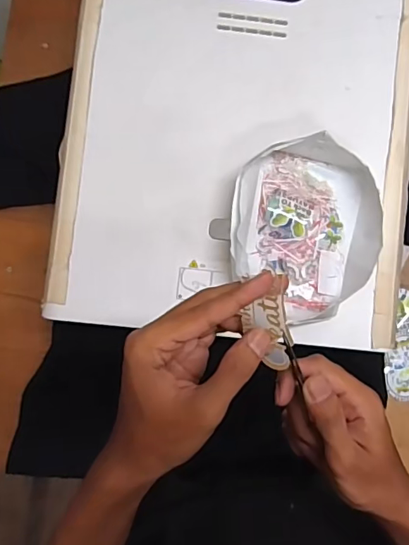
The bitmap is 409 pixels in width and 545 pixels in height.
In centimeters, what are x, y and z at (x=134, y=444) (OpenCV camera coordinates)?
(-4.4, 10.8, 31.0)

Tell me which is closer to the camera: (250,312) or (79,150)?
(250,312)

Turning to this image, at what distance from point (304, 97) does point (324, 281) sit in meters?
0.218

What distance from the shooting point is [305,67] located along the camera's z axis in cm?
58.9

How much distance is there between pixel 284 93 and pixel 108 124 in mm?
207

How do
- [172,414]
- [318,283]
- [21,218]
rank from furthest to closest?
[21,218] > [318,283] > [172,414]

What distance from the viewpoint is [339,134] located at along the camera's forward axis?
1.887 ft

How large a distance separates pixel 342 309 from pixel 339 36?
32.4 cm

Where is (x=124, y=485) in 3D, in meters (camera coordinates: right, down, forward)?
(-0.051, 0.136, 0.314)

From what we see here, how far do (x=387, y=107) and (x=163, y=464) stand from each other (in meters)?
0.479

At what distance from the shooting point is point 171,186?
576mm

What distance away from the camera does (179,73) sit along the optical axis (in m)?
0.591

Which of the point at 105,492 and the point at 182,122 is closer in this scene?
the point at 105,492

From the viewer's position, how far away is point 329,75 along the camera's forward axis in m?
0.587

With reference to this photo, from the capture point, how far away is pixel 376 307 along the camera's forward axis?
1.815ft

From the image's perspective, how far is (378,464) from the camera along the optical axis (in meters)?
0.329

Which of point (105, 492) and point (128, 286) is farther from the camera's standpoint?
point (128, 286)

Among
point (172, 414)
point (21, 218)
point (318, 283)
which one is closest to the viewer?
point (172, 414)

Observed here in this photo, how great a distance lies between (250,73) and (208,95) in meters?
0.056

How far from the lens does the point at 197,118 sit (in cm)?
58.3

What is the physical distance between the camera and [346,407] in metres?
0.335

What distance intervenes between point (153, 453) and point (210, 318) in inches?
3.58

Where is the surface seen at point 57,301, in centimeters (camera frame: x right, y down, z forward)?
(-16.3, 3.4, 56.7)
